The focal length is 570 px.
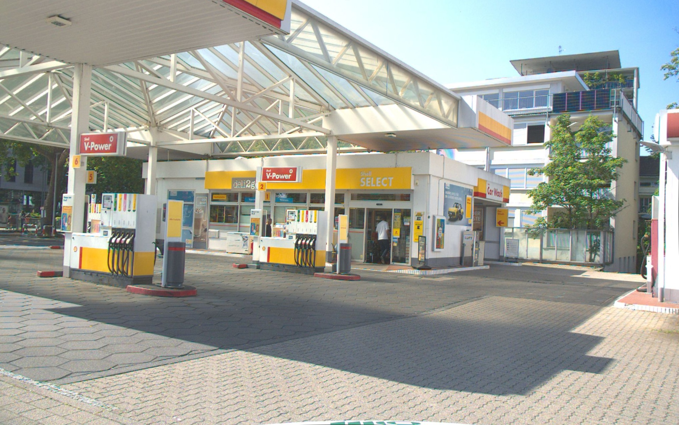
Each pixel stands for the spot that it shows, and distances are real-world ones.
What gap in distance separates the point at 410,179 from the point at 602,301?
940 centimetres

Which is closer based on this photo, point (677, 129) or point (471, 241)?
point (677, 129)

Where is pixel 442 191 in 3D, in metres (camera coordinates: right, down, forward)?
(3.96, -0.66, 23.13)

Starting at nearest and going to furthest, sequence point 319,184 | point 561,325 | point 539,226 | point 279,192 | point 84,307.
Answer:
point 84,307, point 561,325, point 319,184, point 279,192, point 539,226

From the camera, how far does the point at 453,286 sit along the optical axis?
16.1 m

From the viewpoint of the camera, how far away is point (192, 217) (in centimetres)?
2869

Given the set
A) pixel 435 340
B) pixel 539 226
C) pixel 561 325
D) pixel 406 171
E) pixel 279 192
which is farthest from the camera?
pixel 539 226

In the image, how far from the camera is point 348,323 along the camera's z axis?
365 inches

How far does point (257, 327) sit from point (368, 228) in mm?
20246

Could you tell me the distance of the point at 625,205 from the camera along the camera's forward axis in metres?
38.2

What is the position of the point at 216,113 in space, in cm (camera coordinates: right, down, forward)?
(-649, -460, 2881)

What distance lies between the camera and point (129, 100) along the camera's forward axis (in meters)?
26.6

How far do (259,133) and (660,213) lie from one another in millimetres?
20900

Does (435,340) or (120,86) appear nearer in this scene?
(435,340)

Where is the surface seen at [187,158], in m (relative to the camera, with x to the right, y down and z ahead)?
(-9.27, -2.83, 33.68)

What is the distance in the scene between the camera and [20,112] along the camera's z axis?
27.7 metres

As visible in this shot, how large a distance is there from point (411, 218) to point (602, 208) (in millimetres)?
14893

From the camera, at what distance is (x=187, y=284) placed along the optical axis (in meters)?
12.3

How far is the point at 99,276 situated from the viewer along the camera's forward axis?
12855 mm

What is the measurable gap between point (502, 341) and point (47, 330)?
6074 mm

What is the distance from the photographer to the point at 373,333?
8289 millimetres

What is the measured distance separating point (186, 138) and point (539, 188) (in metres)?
20.3

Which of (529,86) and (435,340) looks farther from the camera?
(529,86)
